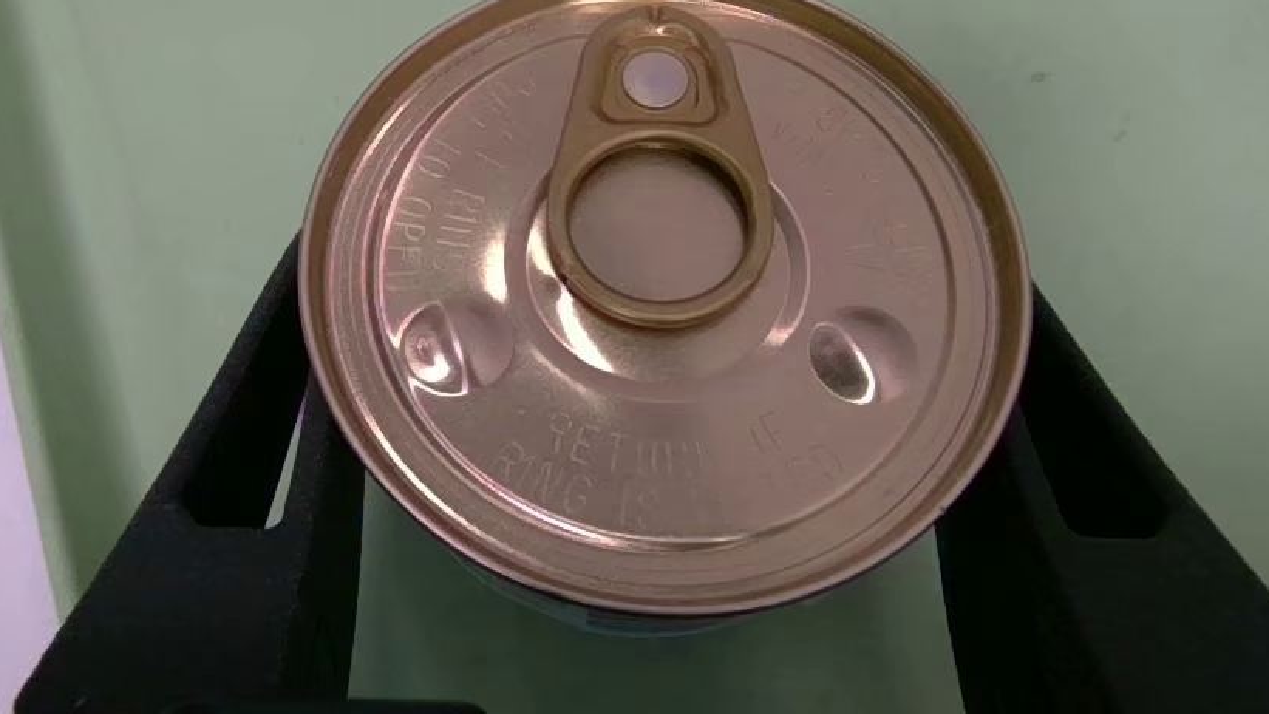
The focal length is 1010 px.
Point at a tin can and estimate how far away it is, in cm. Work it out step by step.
Position in the image: (663, 269)
Opposite edges: (354, 446), (976, 135)
Span in pixels = √((976 − 354)² + (446 − 135)²) = 695 px
True span ≈ 6.4 cm
Depth = focal length × true span / span in pixels = 1010 × 6.4 / 695 = 9.3 cm
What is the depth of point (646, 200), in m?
0.09
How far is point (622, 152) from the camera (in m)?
0.09
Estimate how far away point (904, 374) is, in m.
0.09
